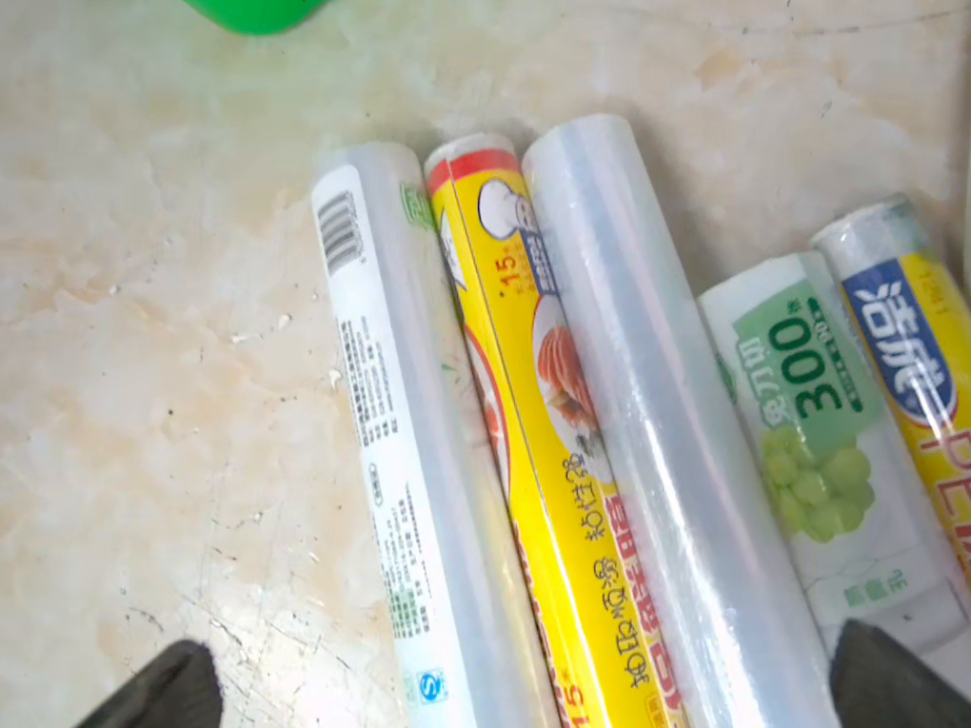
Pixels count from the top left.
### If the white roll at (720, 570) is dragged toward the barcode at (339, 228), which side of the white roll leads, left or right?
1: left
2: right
1

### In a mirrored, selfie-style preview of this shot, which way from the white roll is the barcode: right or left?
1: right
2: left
1

